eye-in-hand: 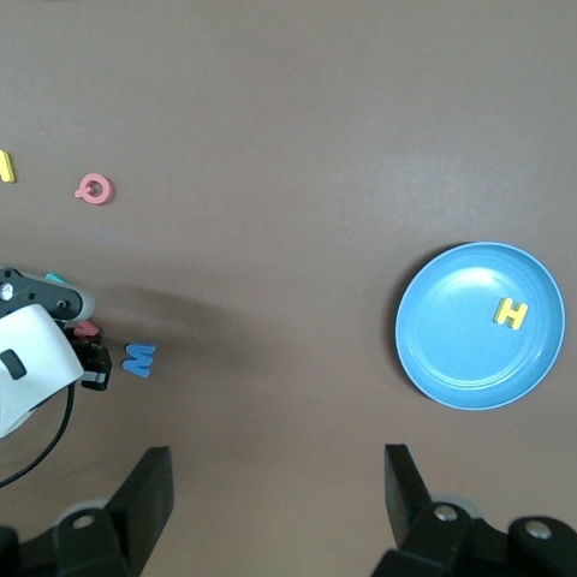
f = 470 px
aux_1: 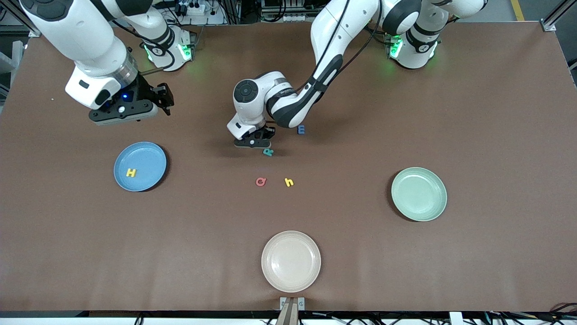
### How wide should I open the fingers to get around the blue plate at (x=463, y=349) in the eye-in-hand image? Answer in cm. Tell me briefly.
I'd estimate 19 cm.

